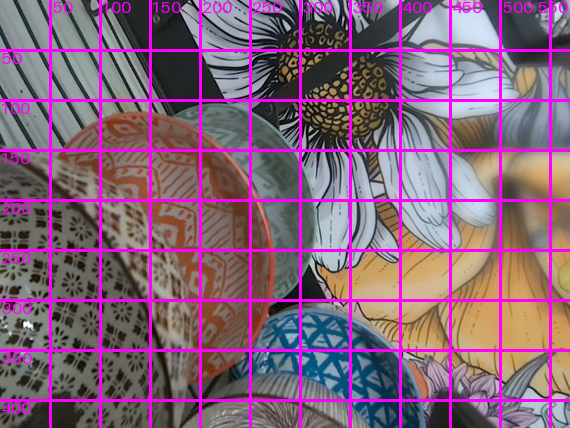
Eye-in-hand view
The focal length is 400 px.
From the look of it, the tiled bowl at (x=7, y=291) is 162 mm from the camera.
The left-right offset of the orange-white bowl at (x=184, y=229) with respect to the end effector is 37 mm left.
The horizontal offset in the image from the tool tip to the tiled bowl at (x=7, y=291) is 99 mm left.
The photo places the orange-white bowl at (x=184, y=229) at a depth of 222 mm.
